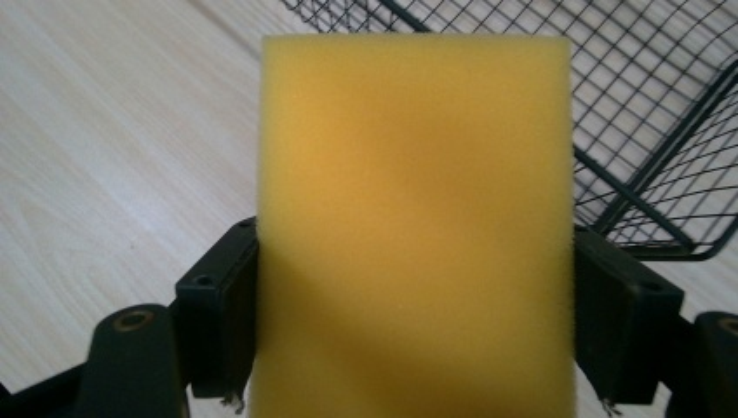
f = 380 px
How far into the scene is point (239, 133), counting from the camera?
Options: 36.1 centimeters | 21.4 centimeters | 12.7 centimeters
21.4 centimeters

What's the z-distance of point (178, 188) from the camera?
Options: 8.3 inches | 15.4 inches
8.3 inches

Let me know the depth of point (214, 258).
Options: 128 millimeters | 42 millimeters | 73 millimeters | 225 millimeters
73 millimeters

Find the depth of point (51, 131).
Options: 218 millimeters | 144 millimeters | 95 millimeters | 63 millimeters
218 millimeters

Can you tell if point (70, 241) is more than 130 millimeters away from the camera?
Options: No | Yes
Yes

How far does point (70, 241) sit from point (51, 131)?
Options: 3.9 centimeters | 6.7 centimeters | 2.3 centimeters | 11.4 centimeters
6.7 centimeters

